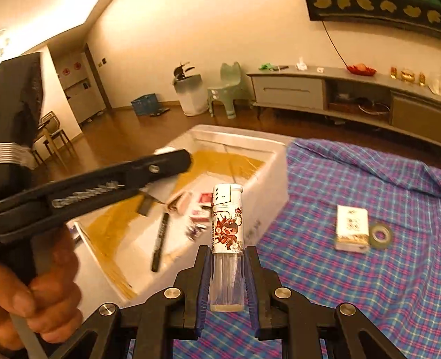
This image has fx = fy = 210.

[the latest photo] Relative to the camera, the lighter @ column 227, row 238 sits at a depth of 118 mm.
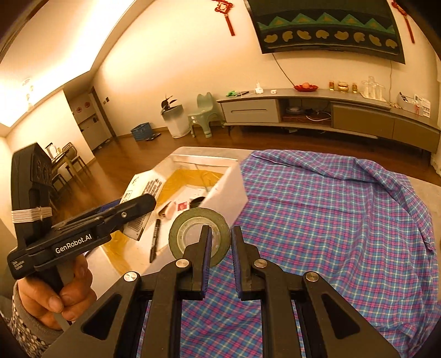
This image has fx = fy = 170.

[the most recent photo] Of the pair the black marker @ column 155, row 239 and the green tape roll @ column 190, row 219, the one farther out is the black marker.
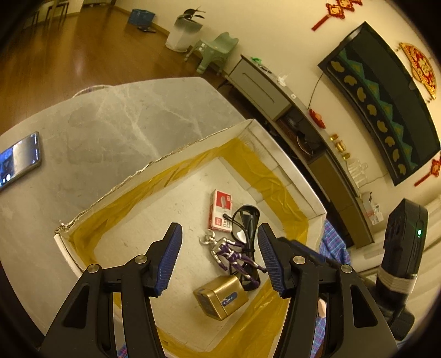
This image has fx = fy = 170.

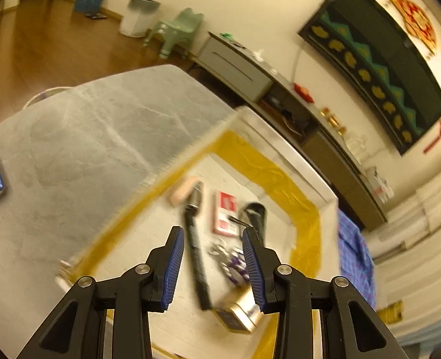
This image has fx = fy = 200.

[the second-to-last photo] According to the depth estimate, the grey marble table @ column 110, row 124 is 258 mm from the camera.
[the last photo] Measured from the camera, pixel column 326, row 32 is 1044 mm away.
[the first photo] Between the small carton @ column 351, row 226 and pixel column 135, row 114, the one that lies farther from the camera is pixel column 135, row 114.
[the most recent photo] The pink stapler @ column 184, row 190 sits 258 mm from the camera.
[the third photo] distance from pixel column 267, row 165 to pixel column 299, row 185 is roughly 66 mm
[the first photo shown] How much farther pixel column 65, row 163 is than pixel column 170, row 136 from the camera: 534 mm.
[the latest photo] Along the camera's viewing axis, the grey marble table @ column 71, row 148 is 219 mm out.
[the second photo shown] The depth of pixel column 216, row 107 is 1995 mm.
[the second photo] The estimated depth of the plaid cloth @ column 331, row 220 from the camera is 295 mm.
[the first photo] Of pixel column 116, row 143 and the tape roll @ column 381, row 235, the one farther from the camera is pixel column 116, row 143.
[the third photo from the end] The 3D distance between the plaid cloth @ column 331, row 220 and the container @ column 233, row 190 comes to 220 mm.
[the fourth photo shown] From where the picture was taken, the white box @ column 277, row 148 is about 301 mm away.
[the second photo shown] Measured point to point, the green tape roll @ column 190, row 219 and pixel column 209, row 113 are 2030 mm apart.
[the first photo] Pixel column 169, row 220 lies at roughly 424 mm from the camera.
